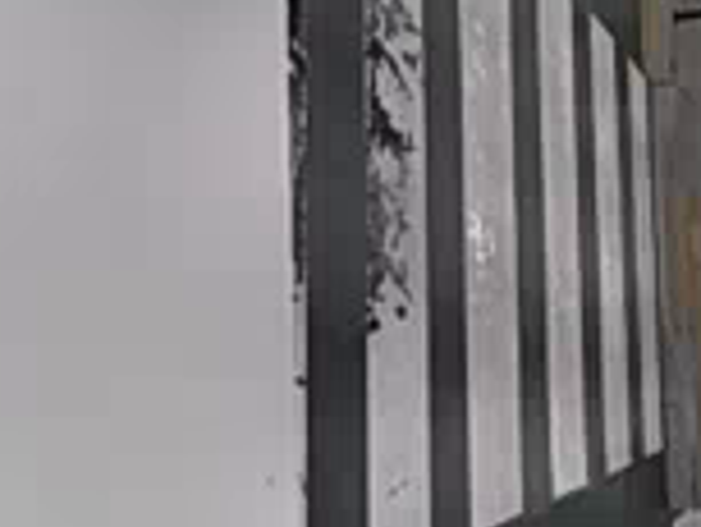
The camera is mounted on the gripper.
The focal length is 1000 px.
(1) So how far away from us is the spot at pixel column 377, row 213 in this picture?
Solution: 2.645 metres
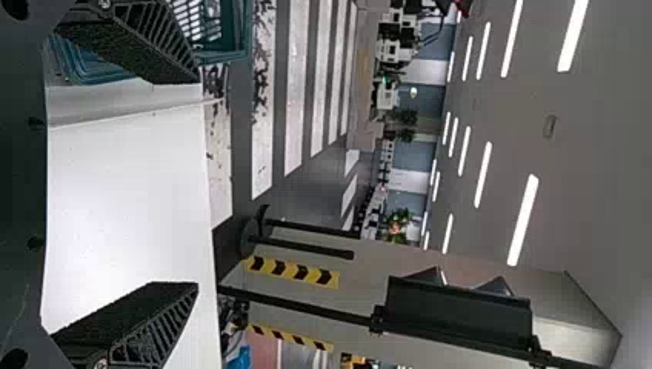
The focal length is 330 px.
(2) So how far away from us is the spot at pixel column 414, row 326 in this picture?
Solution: 1.700 metres
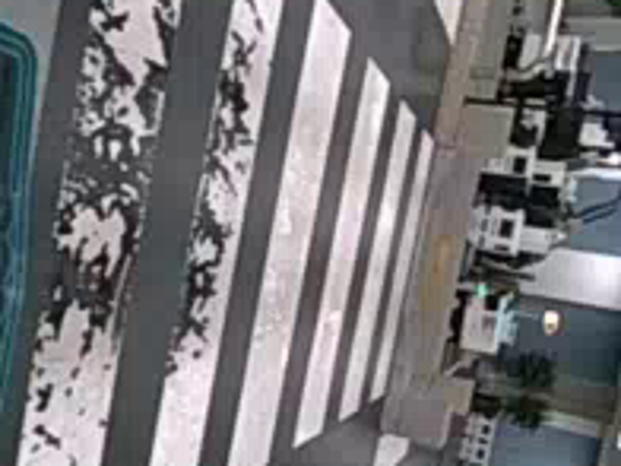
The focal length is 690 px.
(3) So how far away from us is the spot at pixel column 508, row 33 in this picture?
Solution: 8.379 metres
